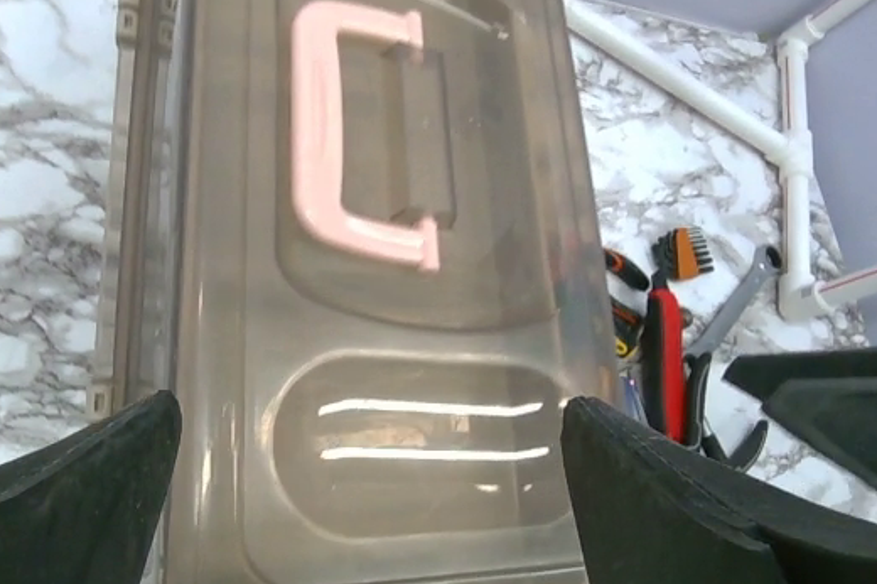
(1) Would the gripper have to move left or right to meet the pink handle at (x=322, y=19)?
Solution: Left
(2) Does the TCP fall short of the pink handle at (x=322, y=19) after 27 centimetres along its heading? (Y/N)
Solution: N
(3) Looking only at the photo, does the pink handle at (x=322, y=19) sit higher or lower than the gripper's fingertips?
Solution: Higher
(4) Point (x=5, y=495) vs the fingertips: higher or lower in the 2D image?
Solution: Lower
